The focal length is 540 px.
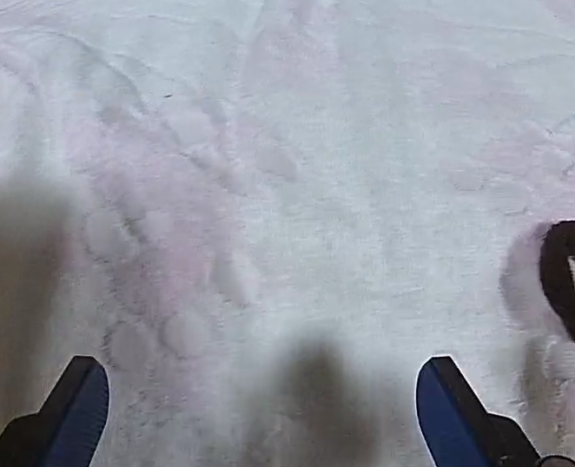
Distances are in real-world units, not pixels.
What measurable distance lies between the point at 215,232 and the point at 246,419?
0.07m

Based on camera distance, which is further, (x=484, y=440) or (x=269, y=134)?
(x=269, y=134)

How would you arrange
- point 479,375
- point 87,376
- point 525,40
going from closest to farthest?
point 87,376 → point 479,375 → point 525,40

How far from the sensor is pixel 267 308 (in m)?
0.17

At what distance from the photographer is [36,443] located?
0.08 m

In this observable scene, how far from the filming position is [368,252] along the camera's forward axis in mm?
182

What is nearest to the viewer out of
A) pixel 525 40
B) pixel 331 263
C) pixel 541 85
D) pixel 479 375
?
pixel 479 375

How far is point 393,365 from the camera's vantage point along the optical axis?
0.525 feet

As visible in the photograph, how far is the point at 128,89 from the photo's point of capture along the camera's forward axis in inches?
8.89

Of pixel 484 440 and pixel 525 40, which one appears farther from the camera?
pixel 525 40

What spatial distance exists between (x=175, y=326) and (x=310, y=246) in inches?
2.10

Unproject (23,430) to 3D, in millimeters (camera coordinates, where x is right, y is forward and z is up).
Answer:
(-47, 83, -35)

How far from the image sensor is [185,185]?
0.19 m

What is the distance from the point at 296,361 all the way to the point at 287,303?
0.066ft

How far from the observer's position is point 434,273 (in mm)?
176

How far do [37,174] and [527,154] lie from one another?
7.78 inches

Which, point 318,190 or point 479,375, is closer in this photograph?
point 479,375

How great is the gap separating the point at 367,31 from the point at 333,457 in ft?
0.68

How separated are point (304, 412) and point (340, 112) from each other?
0.12 meters

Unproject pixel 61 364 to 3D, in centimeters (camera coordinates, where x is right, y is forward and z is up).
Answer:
(-7.0, 15.2, -4.1)

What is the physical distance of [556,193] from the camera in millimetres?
191

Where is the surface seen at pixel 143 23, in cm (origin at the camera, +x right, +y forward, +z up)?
(-7.8, 26.9, 11.5)

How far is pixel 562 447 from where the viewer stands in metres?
0.14
